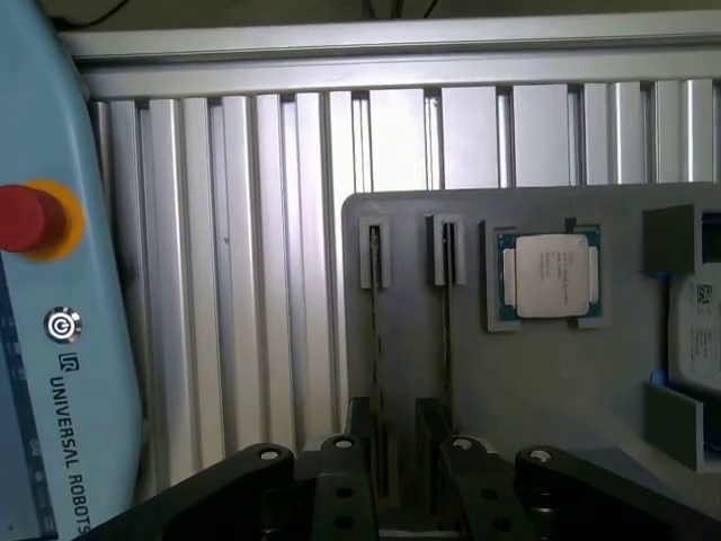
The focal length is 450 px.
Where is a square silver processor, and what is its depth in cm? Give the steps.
Position in the image: (552, 269)
Edge pixels: (504, 277), (598, 274)
Size in pixels = √((598 − 504)² + (277 − 274)²) = 94 px
Physical size ≈ 4.9 cm
Distance from the camera = focal length × physical size / size in pixels = 450 × 4.9 / 94 = 23.5 cm
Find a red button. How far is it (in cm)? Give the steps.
Position in the image: (34, 220)
Edge pixels: (33, 188), (33, 250)
Size in pixels = 250 − 188 = 62 px
Physical size ≈ 2.6 cm
Distance from the camera = focal length × physical size / size in pixels = 450 × 2.6 / 62 = 18.9 cm
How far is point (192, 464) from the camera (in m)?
0.248
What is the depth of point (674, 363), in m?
0.230
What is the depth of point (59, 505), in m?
0.214
